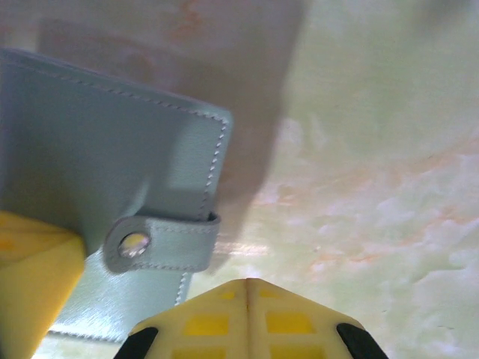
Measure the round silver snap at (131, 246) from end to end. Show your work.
Real span ~ 1.1 cm
Endpoints: (125, 257), (140, 233)
Span in the image = sqrt((140 - 125)**2 + (257 - 233)**2) = 28 px
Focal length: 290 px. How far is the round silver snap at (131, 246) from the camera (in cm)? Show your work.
Distance = focal length * real span / span in the image = 290 * 1.1 / 28 = 11.4 cm
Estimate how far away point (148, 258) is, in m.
0.11
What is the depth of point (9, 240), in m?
0.09
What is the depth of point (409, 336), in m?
0.16
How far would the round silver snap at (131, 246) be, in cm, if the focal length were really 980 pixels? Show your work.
Distance = focal length * real span / span in the image = 980 * 1.1 / 28 = 38.5 cm
